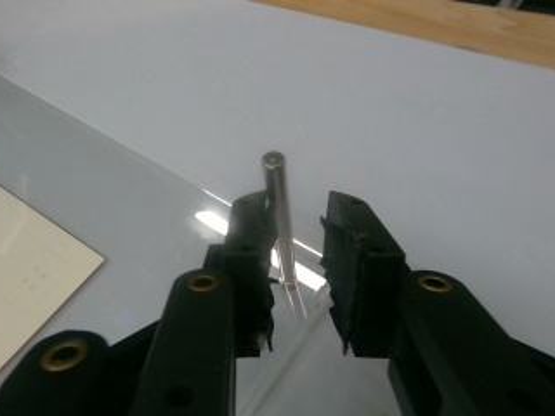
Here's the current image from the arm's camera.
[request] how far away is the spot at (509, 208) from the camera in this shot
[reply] 160 mm
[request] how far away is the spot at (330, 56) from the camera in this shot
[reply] 244 mm
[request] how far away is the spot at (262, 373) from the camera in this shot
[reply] 131 mm
